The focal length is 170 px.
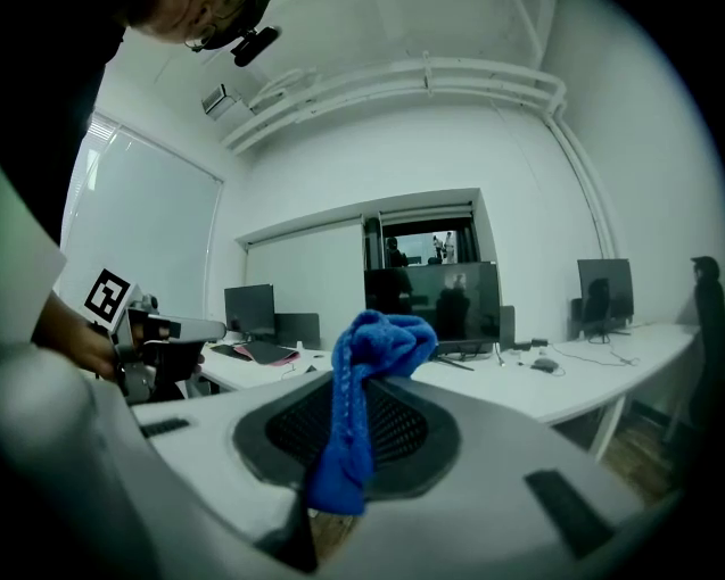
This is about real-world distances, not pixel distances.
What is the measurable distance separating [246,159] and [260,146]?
329mm

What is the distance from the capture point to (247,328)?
112.9 cm

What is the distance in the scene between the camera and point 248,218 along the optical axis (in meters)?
1.45

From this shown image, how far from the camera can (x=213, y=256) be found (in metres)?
1.25

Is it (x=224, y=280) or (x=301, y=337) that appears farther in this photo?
(x=224, y=280)

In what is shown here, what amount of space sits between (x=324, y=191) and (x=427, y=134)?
96.2cm

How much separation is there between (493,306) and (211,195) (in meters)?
2.30

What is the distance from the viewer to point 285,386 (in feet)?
0.24

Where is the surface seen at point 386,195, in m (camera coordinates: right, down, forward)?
(0.170, -0.655, 1.094)

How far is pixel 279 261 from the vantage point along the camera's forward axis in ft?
4.80

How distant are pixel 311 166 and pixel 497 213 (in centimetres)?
151.6

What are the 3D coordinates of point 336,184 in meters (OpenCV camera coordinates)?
(-0.198, -0.824, 1.208)

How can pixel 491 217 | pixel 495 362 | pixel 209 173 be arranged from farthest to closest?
pixel 209 173 > pixel 491 217 > pixel 495 362

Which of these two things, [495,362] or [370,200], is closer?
[495,362]

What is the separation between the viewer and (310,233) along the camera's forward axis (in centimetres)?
140.3

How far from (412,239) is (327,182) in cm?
83.8

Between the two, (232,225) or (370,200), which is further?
(232,225)

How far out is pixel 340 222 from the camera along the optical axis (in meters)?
1.34

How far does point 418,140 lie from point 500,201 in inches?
30.59

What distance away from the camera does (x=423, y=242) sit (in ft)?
4.41

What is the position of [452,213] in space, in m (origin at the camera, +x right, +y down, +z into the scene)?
(0.680, -0.573, 1.153)

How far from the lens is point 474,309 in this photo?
27.24 inches

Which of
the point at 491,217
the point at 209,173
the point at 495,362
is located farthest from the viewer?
the point at 209,173
